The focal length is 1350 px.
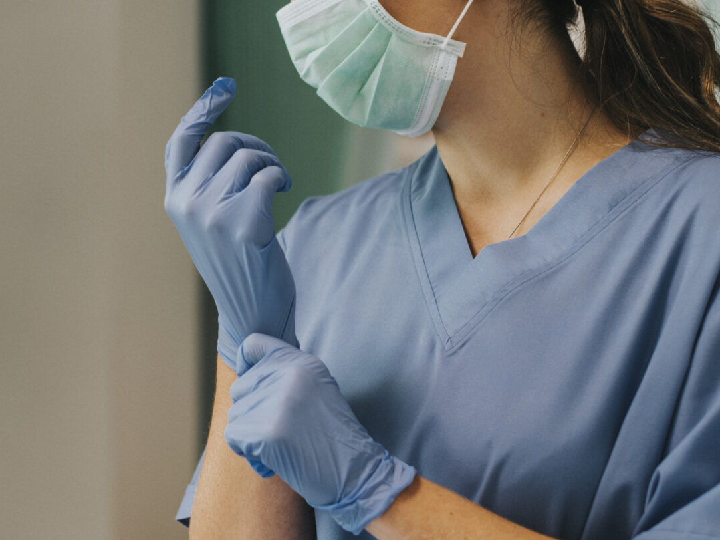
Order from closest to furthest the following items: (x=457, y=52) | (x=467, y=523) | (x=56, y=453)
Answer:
(x=467, y=523)
(x=457, y=52)
(x=56, y=453)

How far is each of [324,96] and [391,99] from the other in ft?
0.28

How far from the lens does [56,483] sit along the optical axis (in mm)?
2407

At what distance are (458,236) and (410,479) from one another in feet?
0.86

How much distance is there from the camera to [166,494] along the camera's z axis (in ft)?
8.35

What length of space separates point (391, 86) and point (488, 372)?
0.81 ft

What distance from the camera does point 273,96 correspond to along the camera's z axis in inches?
102

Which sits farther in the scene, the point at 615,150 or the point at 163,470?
the point at 163,470

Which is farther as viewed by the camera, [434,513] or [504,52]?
[504,52]

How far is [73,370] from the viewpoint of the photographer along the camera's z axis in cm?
239

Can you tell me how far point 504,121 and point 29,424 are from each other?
60.7 inches

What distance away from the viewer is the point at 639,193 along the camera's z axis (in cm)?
106

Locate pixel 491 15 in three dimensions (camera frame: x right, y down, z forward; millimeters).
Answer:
(106, -206, 1108)

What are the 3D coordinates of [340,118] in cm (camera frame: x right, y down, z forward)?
(-4, -29, 260)

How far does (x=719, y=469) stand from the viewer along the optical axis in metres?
0.94

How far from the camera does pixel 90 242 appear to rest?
2.37m

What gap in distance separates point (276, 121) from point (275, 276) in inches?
62.0

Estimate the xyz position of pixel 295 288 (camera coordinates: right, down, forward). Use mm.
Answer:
(-54, 16, 1130)

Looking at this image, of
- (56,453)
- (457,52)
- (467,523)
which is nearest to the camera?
(467,523)

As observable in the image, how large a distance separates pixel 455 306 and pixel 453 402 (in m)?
0.08

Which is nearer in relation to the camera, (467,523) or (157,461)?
(467,523)

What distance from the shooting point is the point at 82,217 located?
7.81ft

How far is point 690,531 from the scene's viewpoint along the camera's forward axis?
3.01ft
